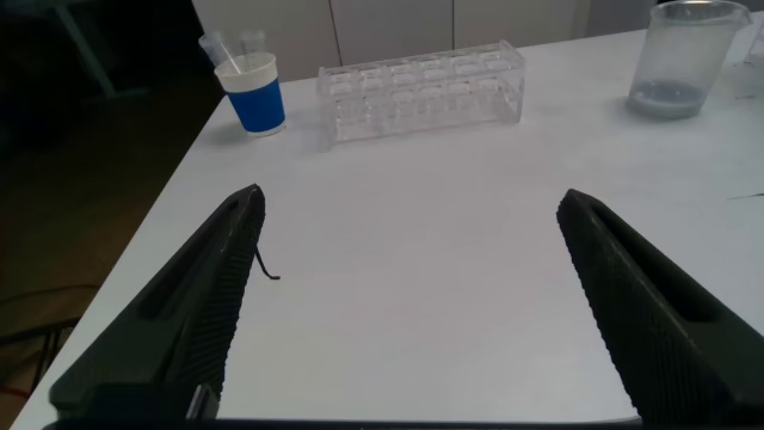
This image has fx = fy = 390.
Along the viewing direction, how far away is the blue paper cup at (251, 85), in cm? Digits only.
47.6
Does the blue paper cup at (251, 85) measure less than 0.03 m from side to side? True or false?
False
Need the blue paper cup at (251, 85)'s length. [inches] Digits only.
4.0
